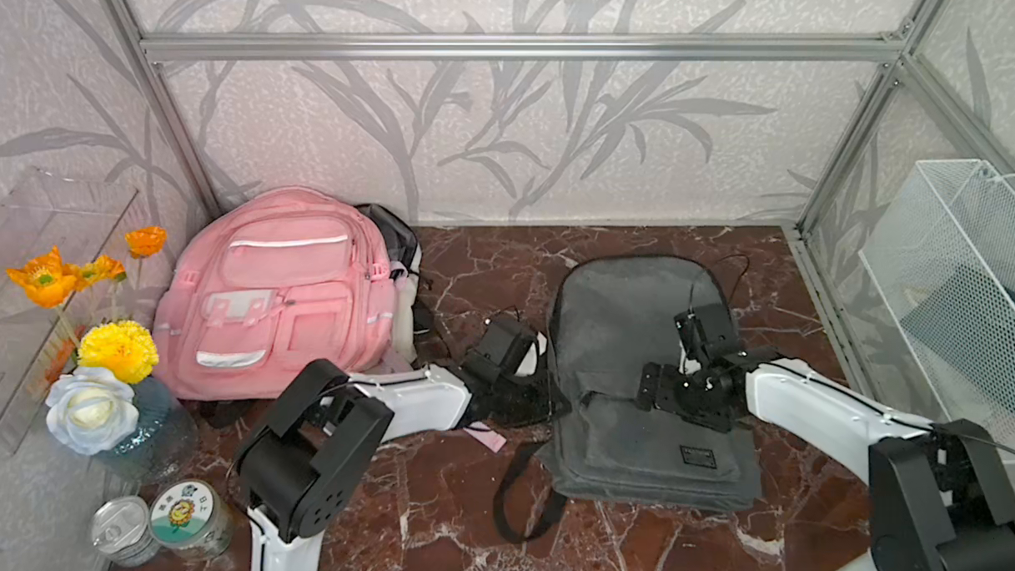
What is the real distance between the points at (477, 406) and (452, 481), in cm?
23.5
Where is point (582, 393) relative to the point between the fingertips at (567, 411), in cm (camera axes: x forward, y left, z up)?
1.6, -2.5, 2.4
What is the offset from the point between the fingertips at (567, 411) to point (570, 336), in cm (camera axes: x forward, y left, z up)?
8.3, -1.6, 10.5
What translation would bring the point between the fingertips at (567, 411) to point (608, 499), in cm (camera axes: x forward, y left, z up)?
-5.9, -5.1, -11.3
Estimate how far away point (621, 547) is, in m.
0.844
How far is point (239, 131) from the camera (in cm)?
110.4
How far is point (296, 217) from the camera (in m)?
1.149
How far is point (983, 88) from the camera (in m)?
0.843
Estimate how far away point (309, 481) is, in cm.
50.6
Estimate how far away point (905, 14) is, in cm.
93.8
